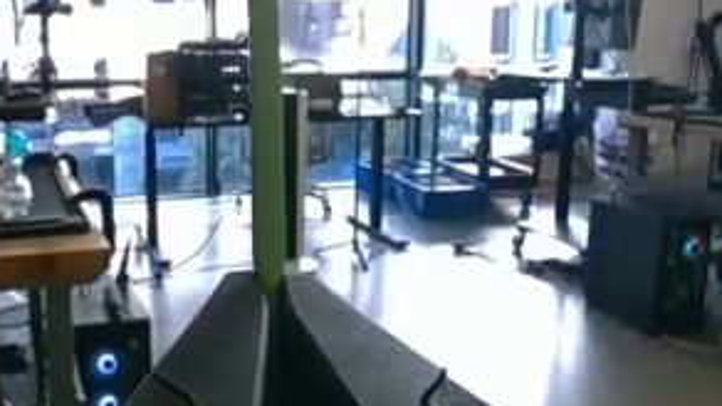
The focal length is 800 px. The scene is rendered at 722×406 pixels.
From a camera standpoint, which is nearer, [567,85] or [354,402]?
[354,402]

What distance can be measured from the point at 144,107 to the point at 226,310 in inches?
156.93

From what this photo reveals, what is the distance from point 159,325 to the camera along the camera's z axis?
3.270m

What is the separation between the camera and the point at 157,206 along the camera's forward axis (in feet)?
14.179

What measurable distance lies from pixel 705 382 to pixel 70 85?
127.96 inches

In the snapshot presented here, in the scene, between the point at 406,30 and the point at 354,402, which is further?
the point at 406,30

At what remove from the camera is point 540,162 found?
5.384 meters

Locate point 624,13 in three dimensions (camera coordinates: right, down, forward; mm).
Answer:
(1198, -889, 4011)

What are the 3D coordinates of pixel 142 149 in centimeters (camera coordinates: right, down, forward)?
(-123.6, -29.9, 438.6)

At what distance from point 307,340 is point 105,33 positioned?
461.9 centimetres

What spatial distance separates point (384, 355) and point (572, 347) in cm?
339.3

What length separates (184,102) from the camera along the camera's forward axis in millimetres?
3956

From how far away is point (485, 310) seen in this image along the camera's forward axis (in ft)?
12.100

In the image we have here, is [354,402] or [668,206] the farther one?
[668,206]

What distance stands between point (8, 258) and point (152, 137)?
9.074 ft

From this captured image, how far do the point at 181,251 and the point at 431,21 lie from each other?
2339 millimetres

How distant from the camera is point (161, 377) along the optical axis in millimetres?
72

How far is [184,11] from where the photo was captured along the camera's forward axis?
454.5 centimetres

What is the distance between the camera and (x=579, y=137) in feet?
15.644

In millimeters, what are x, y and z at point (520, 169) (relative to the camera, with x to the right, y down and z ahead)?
(981, -220, 5425)

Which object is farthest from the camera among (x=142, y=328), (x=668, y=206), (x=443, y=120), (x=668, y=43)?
(x=443, y=120)

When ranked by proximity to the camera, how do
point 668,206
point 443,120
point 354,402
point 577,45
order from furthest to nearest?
point 443,120 > point 577,45 > point 668,206 > point 354,402

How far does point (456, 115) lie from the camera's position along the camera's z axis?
5.492 m
